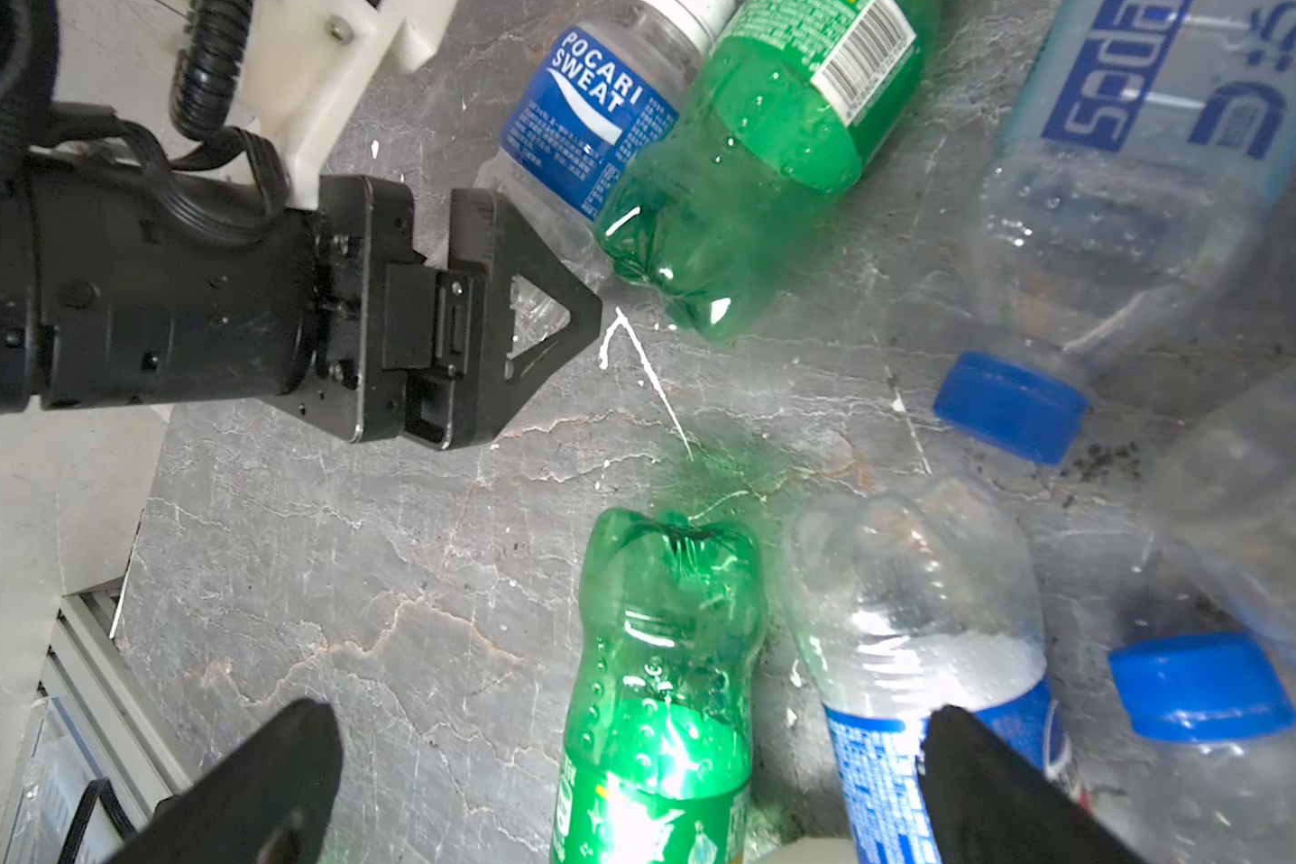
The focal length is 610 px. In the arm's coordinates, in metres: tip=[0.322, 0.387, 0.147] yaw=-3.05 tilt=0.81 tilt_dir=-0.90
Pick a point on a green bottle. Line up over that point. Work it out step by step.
Green bottle: pixel (775, 123)
Spot straight below the gripper: (777, 629)
Error right in the picture ≈ 0.011 m
Error up in the picture ≈ 0.131 m
Picture right, in the arm's axes = (cos(yaw), sin(yaw)) = (cos(-3.05), sin(-3.05)) = (-0.996, -0.091)
Picture up, in the arm's axes = (-sin(yaw), cos(yaw)) = (0.091, -0.996)
Move = error right * picture right + error up * picture up = 0.011 * (-0.996, -0.091) + 0.131 * (0.091, -0.996) = (0.001, -0.131) m
Target = tip + move = (0.322, 0.387) + (0.001, -0.131) = (0.323, 0.256) m
Distance to move = sqrt(0.001^2 + (-0.131)^2) = 0.131 m
Lined up already (within 0.02 m)? 0.131 >= 0.02, so no
